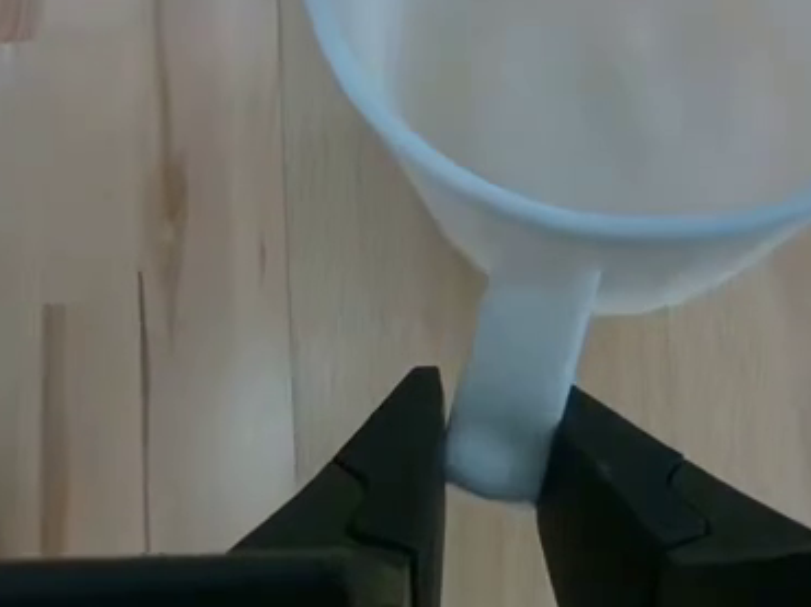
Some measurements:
Give your best guess for how wide the handle seen at (535,305) is.
1.3 cm
how long is the handle seen at (535,305) actually, not in the image
2.9 cm
